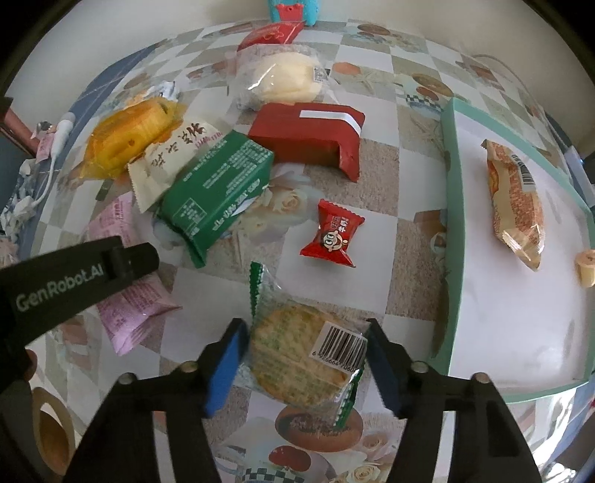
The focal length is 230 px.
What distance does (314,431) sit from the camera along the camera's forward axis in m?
0.111

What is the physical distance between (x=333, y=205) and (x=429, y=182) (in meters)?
0.079

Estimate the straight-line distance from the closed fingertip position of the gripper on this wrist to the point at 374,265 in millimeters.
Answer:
54

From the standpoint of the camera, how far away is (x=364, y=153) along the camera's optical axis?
0.149 meters

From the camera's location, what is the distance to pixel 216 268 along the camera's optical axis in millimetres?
135

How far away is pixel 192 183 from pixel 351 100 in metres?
0.151

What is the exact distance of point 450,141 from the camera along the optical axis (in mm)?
130

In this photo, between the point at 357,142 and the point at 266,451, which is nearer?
the point at 266,451

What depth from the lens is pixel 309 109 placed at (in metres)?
0.129

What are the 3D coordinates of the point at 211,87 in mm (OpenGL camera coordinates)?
(-96, 185, -176)

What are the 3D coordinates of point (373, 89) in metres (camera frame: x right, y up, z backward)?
(0.069, 0.166, -0.166)

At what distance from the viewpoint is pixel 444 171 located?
0.145 meters

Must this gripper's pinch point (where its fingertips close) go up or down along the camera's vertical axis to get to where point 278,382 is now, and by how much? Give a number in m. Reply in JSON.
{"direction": "down", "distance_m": 0.020}

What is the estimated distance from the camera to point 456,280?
10.3 cm

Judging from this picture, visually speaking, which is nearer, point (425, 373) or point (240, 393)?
point (425, 373)

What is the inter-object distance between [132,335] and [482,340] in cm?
22.7

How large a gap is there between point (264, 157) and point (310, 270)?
70 millimetres

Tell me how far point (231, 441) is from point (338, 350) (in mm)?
99

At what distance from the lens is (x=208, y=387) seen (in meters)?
0.065

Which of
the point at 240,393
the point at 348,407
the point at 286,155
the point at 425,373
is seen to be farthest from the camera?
the point at 286,155

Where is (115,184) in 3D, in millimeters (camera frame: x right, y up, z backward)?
(-179, 75, -155)

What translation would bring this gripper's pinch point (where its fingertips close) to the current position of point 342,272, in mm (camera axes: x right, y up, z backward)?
(23, 31, -2)

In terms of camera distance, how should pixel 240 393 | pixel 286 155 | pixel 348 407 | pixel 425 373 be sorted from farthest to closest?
pixel 286 155
pixel 240 393
pixel 348 407
pixel 425 373

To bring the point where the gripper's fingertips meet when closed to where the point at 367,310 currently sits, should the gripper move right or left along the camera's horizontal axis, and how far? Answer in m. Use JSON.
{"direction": "right", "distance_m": 0.037}

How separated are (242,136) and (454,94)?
252mm

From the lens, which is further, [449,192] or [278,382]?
[449,192]

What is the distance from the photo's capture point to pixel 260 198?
0.143m
